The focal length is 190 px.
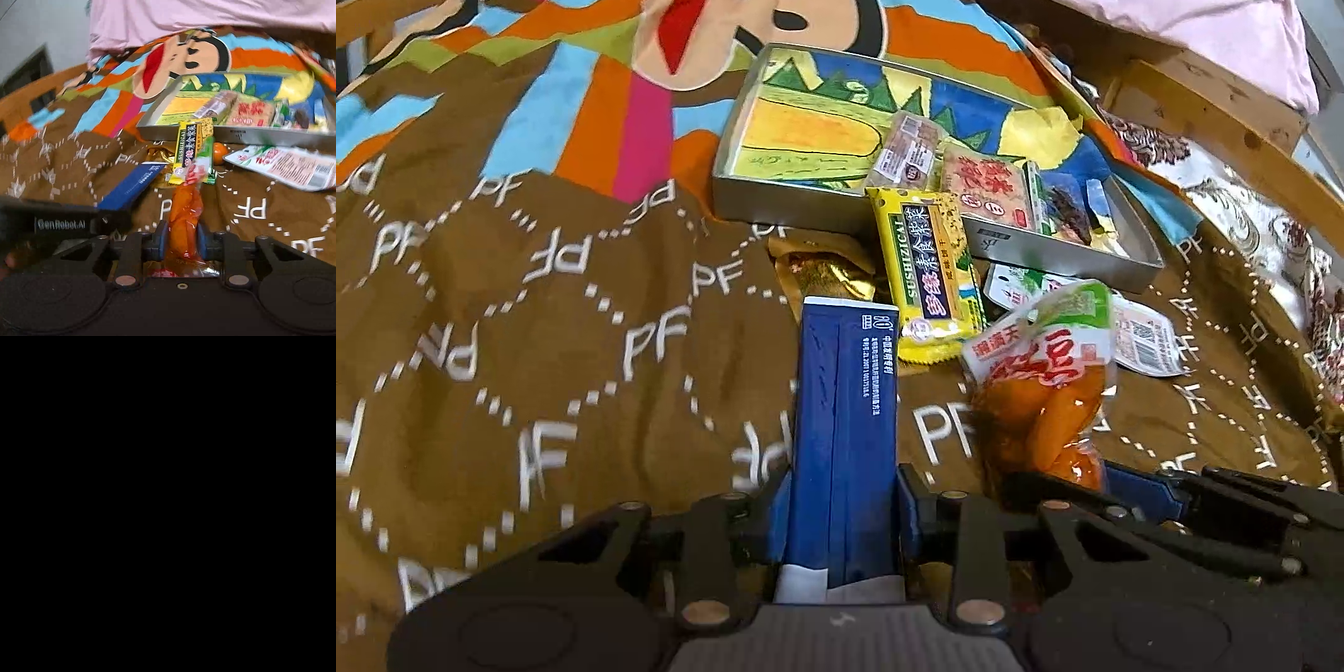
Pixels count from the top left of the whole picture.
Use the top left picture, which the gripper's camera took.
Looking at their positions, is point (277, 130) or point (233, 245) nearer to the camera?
point (233, 245)

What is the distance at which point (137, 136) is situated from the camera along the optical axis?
1.198 feet

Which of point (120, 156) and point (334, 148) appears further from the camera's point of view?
point (120, 156)

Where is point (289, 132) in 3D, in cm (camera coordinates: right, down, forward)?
(17.2, -5.4, 23.4)

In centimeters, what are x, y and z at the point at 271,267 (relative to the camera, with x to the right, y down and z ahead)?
(3.7, 3.7, 5.6)

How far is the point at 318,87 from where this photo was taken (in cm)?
29.5

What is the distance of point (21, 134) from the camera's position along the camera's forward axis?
1.369 ft

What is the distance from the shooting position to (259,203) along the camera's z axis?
178 mm

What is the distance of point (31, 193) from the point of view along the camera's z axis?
0.244 meters

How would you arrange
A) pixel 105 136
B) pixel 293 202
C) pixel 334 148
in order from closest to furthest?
pixel 293 202 < pixel 334 148 < pixel 105 136

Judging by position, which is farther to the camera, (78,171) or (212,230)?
(78,171)

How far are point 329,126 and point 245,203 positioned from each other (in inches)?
9.02

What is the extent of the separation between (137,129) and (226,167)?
18.7 cm

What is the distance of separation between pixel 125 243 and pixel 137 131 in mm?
303

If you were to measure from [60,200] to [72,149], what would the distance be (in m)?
0.135

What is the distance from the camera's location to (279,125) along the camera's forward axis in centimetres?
27.0

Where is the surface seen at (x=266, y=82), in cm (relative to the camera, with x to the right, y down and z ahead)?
(23.8, -21.5, 39.8)

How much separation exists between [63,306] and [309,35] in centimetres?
94.9

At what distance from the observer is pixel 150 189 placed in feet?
0.788

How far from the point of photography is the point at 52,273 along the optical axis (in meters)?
0.052

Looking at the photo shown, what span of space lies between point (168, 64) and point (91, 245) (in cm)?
56.1

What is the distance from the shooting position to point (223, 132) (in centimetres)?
28.2

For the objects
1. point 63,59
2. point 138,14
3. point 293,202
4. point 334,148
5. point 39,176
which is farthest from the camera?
point 63,59
